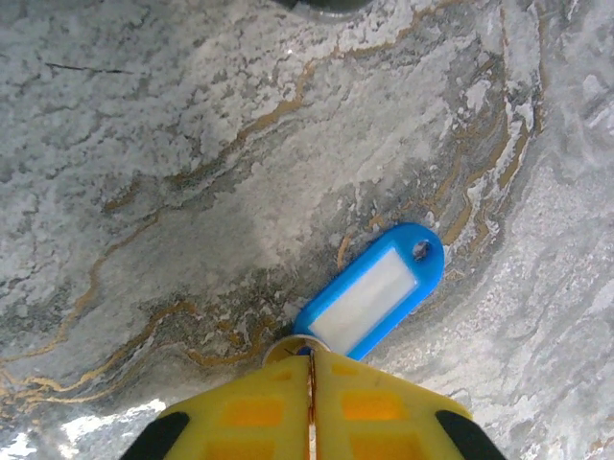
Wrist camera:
the blue key at (374, 289) depth (from camera):
10 centimeters
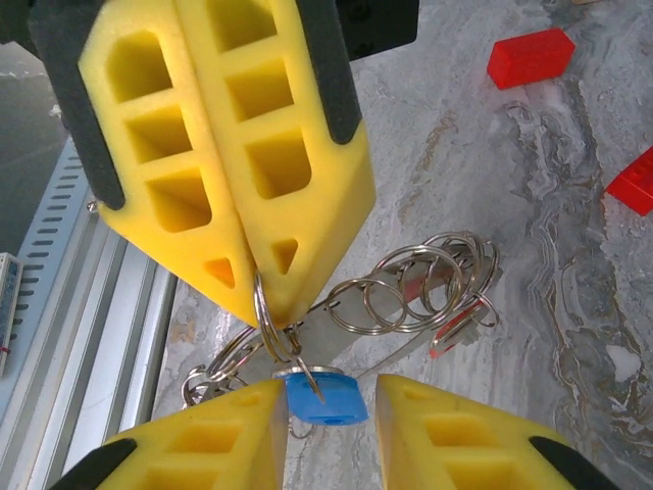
pixel (559, 314) depth (from camera):
26 centimeters
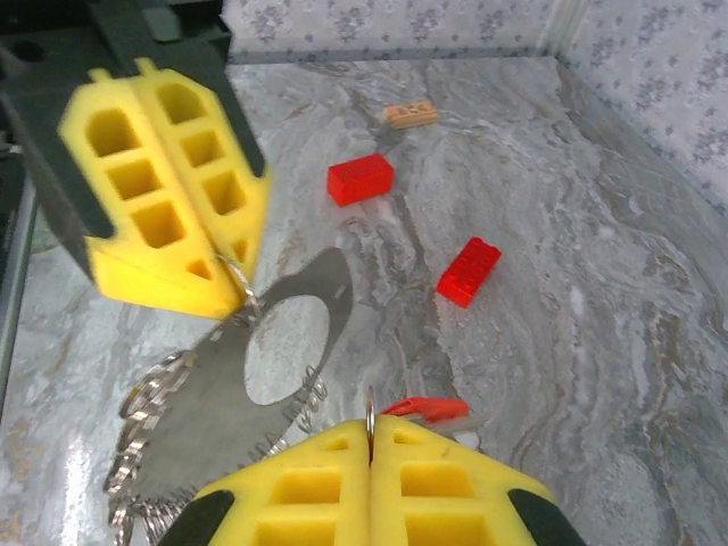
pixel (606, 160) depth (from camera):
55 centimeters
